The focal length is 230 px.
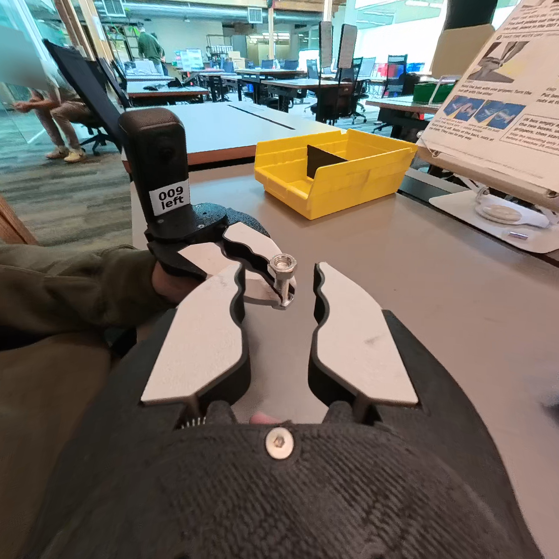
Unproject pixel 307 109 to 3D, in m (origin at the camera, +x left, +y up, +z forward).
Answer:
(-0.549, 3.332, 4.584)

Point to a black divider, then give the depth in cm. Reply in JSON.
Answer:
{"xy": [318, 159], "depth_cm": 56.5}

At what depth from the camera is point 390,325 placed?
85 millimetres

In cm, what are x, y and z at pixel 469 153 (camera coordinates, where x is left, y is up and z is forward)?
(-31.8, 21.1, 39.2)

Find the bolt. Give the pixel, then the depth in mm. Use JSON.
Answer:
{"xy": [283, 288], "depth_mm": 160}

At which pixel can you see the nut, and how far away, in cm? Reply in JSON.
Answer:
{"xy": [283, 266], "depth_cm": 15.4}

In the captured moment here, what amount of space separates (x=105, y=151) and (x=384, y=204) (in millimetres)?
4530

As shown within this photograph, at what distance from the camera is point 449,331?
27.1cm

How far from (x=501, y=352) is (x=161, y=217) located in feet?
1.241

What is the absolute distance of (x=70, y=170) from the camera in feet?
9.523

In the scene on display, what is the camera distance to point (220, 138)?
797 millimetres

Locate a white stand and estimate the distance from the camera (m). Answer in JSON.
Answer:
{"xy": [454, 203], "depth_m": 0.511}

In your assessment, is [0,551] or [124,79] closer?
[0,551]

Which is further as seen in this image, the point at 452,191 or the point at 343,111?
the point at 343,111

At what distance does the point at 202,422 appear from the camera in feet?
0.219

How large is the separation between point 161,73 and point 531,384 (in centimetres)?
675.3

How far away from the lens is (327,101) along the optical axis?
9.849 ft

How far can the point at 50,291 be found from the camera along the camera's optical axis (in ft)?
0.760

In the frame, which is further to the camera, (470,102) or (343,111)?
(343,111)

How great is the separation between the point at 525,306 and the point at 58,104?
479.6 centimetres

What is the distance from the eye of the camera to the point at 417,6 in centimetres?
463.7
